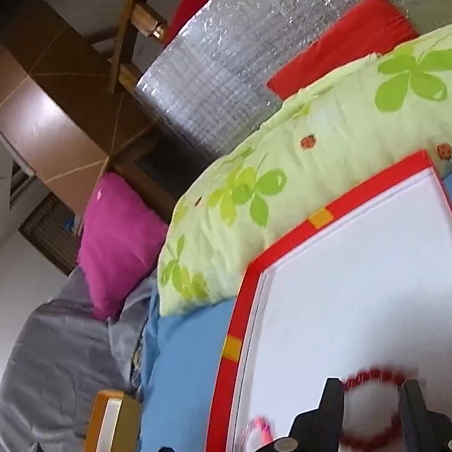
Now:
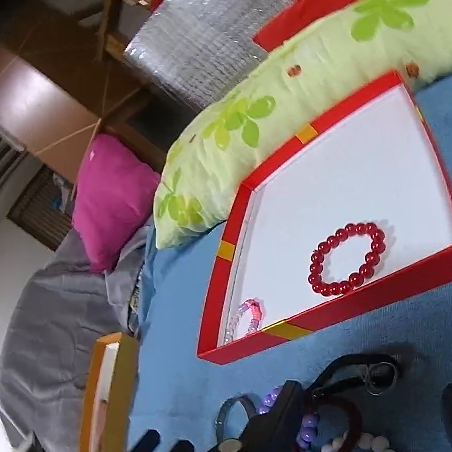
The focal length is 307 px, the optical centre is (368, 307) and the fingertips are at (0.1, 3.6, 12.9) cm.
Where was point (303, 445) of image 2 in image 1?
out of view
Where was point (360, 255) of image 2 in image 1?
[384, 409]
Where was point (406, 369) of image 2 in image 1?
out of view
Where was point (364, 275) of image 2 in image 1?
[389, 436]
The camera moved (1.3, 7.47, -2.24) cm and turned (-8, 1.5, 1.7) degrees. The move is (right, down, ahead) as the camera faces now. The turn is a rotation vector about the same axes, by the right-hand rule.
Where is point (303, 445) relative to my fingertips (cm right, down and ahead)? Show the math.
Same point in image 1: out of view, so can't triangulate
Estimated depth ≈ 17.7 cm
Right of the camera ≈ -4.1 cm
Down from the camera ≈ 8.8 cm
Offset = (right, down, depth) - fingertips = (-4.1, 8.8, 17.7) - (0.1, 3.6, 12.9) = (-4.2, 5.2, 4.8) cm
Would the fingertips close on that exact spot? no
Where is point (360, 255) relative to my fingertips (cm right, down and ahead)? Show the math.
Same point in image 1: (384, 409)
Lens distortion: small
Corrected for the turn = (384, 409) rotated by (8, -1.5, -1.7) degrees = (378, 363)
Parallax in y = 363 - 255 = 108 px
Pixels from centre = 363 - 307 = 56 px
Depth = (focal length * move down - pixels from centre * move ahead) / parallax = (307 * 7.47 - 56 * (-2.24)) / 108 = (2293.29 - (-125.44)) / 108 = 2418.73 / 108 = 22.4 cm
Right of the camera = (x - centre x) * depth / focal length = (360 - 368) * 22.4 / 307 = -0.6 cm
Down from the camera = (y - centre y) * depth / focal length = (255 - 307) * 22.4 / 307 = -3.8 cm
Offset = (right, down, depth) - fingertips = (-0.6, -3.8, 22.4) - (0.1, 3.6, 12.9) = (-0.7, -7.4, 9.5) cm
Would the fingertips close on that exact spot? no
